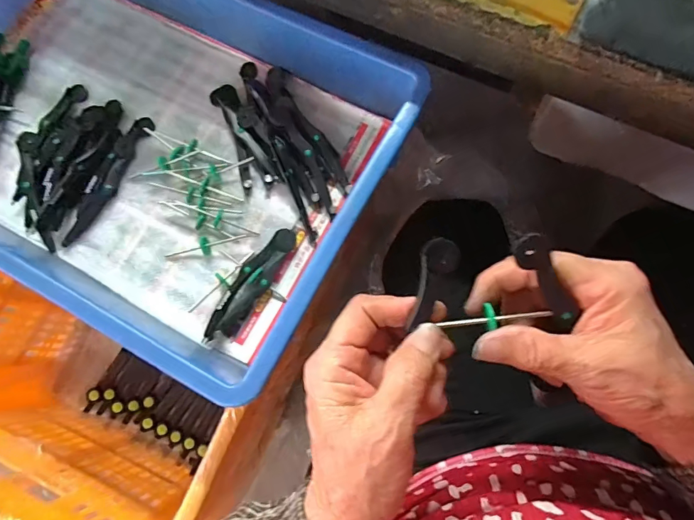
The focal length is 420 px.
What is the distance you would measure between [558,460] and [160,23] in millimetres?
531

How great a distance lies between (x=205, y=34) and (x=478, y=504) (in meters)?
0.468

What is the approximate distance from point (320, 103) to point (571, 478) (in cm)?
36.2

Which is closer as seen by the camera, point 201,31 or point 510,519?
point 510,519

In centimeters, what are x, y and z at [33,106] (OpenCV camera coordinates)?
(-30.7, -15.0, 41.4)

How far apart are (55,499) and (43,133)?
33.4 centimetres

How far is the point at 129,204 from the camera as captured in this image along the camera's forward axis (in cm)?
38.9

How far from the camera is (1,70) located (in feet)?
1.347

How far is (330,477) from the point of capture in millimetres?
199

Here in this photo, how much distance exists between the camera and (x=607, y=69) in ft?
0.894

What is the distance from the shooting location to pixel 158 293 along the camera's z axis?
36.4 centimetres

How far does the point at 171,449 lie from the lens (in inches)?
22.12

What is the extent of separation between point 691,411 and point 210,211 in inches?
13.79

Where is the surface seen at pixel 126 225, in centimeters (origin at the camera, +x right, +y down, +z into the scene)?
(-19.9, -3.1, 38.4)

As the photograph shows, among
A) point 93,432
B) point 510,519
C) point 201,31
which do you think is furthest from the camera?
point 93,432

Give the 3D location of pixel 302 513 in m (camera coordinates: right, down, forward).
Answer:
(-0.022, 0.125, 0.209)

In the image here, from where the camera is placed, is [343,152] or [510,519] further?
[343,152]

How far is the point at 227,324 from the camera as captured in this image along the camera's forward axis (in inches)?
13.81

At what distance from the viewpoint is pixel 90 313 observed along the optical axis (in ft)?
0.949

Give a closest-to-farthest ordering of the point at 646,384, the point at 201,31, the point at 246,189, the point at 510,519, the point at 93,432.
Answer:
the point at 646,384
the point at 510,519
the point at 246,189
the point at 201,31
the point at 93,432

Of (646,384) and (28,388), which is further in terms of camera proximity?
(28,388)

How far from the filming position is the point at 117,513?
1.312 ft

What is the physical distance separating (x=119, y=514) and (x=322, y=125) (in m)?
0.416
